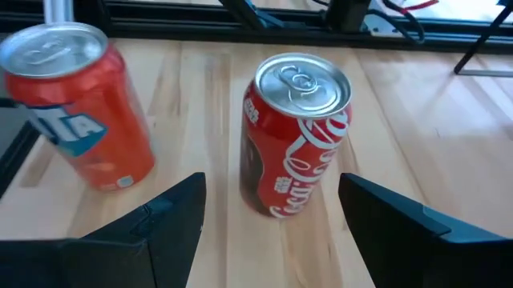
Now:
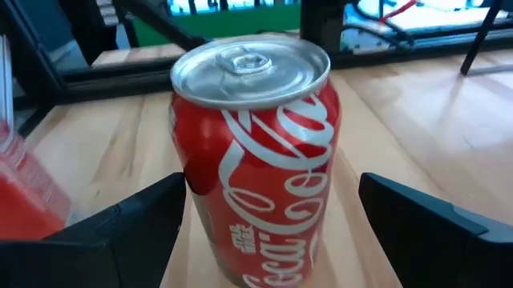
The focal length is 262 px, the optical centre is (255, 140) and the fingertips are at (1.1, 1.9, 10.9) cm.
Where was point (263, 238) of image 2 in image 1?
[295, 184]
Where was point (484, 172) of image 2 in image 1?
[441, 155]
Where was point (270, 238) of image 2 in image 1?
[299, 184]
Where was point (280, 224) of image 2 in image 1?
[308, 176]
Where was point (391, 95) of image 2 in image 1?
[391, 79]
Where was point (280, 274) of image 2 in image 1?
[294, 205]
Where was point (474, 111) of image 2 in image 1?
[451, 107]
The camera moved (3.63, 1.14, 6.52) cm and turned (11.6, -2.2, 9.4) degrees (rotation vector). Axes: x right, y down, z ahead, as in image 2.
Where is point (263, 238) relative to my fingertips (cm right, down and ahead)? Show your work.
Match in image 1: (295, 184)
Lens distortion: small
Corrected for the turn = (295, 184) rotated by (-11.6, 2.2, -9.4) degrees = (319, 233)
Parallax in x = 319 − 263 = 56 px
Pixels from centre = 319 − 255 = 64 px
Depth = (focal length × move right − pixels from centre × move ahead) / parallax = (262 × 3.63 − 64 × 6.52) / 56 = (951.06 − 417.28) / 56 = 533.78 / 56 = 9.5 cm
Right of the camera = (x − centre x) × depth / focal length = (263 − 255) × 9.5 / 262 = 0.3 cm
Down from the camera = (y − centre y) × depth / focal length = (238 − 140) × 9.5 / 262 = 3.6 cm
Offset = (right, down, depth) − fingertips = (0.3, 3.6, 9.5) − (1.1, 1.9, 10.9) = (-0.8, 1.7, -1.4) cm
Would closing now pinch that exact spot? maybe
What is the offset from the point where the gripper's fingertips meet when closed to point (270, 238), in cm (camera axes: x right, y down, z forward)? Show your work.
Match in image 1: (299, 184)
Lens distortion: small
Corrected for the turn = (299, 184) rotated by (-11.6, 2.2, -9.4) degrees = (324, 232)
Parallax in x = 324 − 270 = 54 px
Pixels from centre = 324 − 255 = 69 px
Depth = (focal length × move right − pixels from centre × move ahead) / parallax = (262 × 3.63 − 69 × 6.52) / 54 = (951.06 − 449.88) / 54 = 501.18 / 54 = 9.3 cm
Right of the camera = (x − centre x) × depth / focal length = (270 − 255) × 9.3 / 262 = 0.5 cm
Down from the camera = (y − centre y) × depth / focal length = (238 − 140) × 9.3 / 262 = 3.5 cm
Offset = (right, down, depth) − fingertips = (0.5, 3.5, 9.3) − (1.1, 1.9, 10.9) = (-0.6, 1.6, -1.6) cm
Would closing now pinch that exact spot? yes
